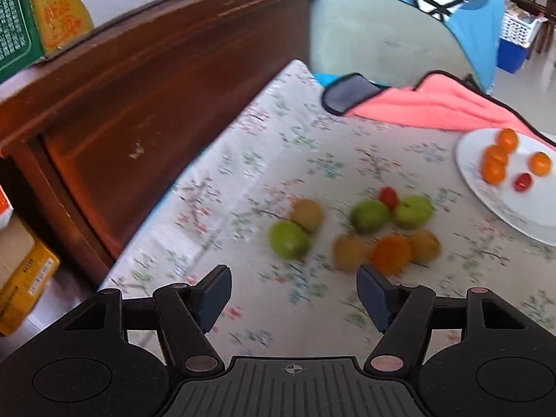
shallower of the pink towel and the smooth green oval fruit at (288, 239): The smooth green oval fruit
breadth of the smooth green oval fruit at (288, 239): 1.2 inches
